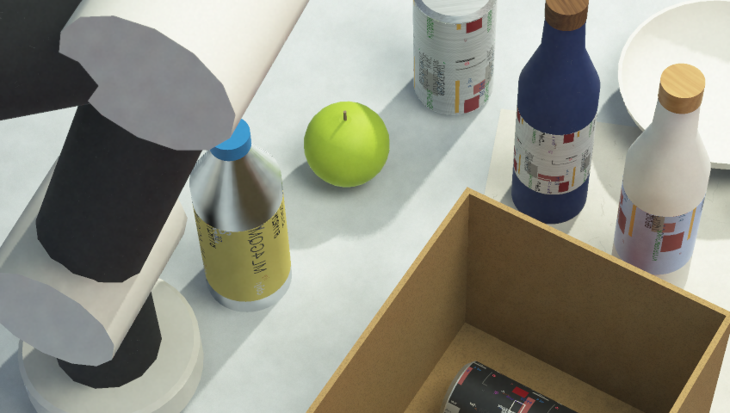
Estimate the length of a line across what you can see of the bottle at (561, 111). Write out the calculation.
Real size ≈ 5.9 cm
Edges: (517, 108), (597, 114)
Size in pixels = sqrt((597 - 517)^2 + (114 - 108)^2) = 80 px
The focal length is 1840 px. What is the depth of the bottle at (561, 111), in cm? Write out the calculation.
Depth = focal length * real size / size in pixels = 1840 * 5.9 / 80 = 135.7 cm
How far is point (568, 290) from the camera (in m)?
1.274
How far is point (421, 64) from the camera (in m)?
1.471
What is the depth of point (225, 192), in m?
1.292
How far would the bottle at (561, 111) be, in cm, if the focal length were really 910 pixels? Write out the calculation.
Depth = focal length * real size / size in pixels = 910 * 5.9 / 80 = 67.1 cm
